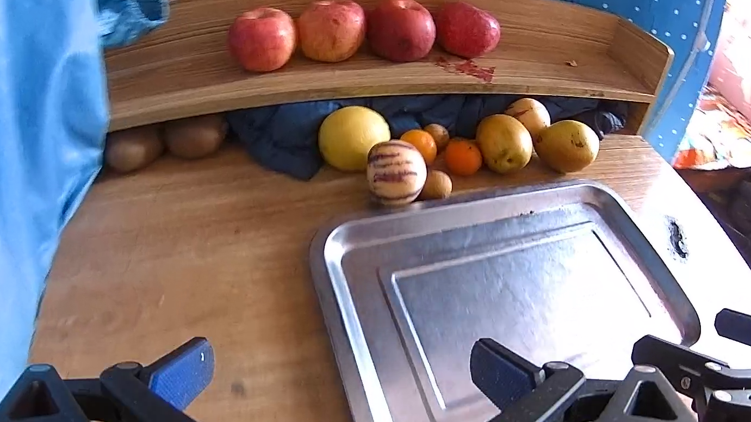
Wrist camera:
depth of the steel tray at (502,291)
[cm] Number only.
27.2
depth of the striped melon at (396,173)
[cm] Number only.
28.7
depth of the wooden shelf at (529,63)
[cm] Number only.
38.6
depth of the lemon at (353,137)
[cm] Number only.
31.6
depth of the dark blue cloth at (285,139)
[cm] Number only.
33.6
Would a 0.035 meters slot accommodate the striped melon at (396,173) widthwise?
no
